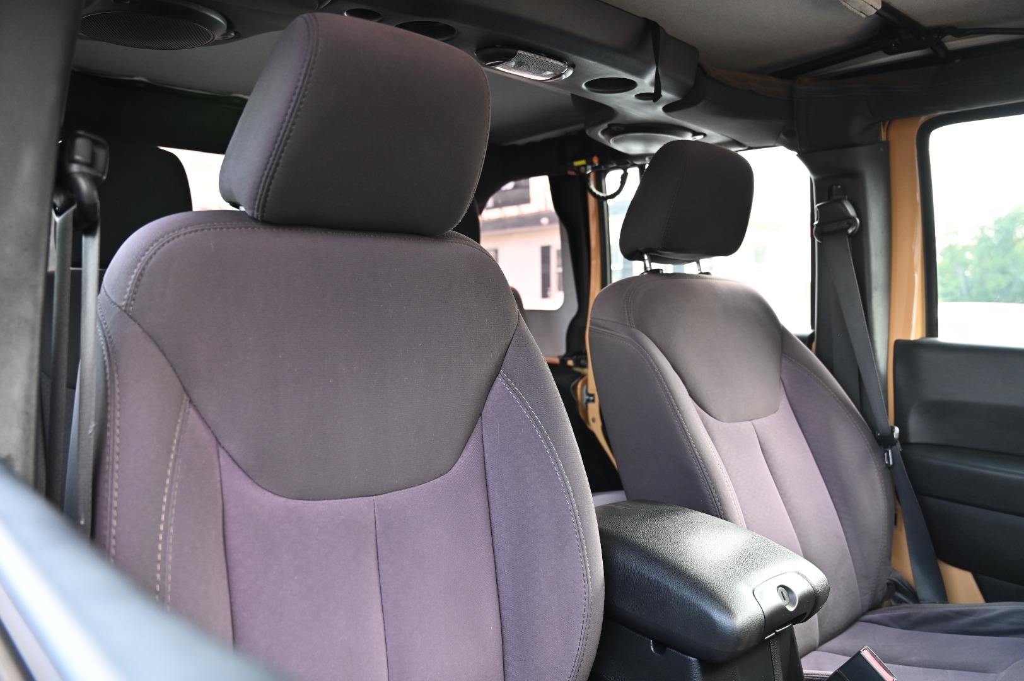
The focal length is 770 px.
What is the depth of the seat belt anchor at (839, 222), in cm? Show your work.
Edge pixels: (812, 232), (859, 221)
Physical size ~ 8.4 cm
Apparent size = sqrt((859 - 812)**2 + (232 - 221)**2) = 48 px
Depth = focal length * physical size / apparent size = 770 * 8.4 / 48 = 134.8 cm
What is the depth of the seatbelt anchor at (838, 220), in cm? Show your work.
Edge pixels: (813, 221), (859, 221)
Physical size ~ 8.0 cm
Apparent size = 859 - 813 = 46 px
Depth = focal length * physical size / apparent size = 770 * 8.0 / 46 = 133.9 cm
